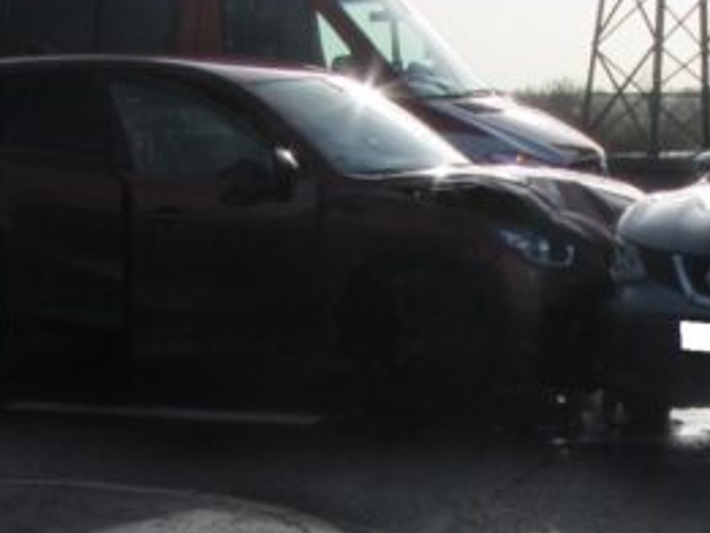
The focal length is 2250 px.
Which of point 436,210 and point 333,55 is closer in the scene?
point 436,210

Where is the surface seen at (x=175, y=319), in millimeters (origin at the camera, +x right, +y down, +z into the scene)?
(-887, 264, 11296)

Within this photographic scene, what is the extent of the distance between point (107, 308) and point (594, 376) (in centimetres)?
247

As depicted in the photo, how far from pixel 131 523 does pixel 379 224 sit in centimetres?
330

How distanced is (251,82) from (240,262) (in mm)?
1023

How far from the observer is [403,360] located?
1088 cm

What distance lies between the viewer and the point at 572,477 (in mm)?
9547

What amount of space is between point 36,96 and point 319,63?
13.2 ft

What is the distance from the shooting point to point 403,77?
1579 centimetres

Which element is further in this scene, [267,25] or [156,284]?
[267,25]

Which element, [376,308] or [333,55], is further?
[333,55]

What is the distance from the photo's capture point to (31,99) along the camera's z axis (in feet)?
39.3

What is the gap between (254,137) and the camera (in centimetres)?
1134

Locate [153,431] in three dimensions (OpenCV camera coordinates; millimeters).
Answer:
(-952, 782, 10797)

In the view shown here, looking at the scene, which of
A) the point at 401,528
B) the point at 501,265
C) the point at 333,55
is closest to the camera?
the point at 401,528

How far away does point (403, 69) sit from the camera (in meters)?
15.9

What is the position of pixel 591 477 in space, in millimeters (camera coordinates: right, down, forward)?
(1007, 900, 9540)

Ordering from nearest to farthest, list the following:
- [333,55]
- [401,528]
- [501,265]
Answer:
[401,528]
[501,265]
[333,55]

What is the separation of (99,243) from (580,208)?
242 cm

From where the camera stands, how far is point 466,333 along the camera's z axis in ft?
35.3

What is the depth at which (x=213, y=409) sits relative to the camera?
11474 mm

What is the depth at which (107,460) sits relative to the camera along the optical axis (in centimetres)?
998

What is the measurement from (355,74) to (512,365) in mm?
5267
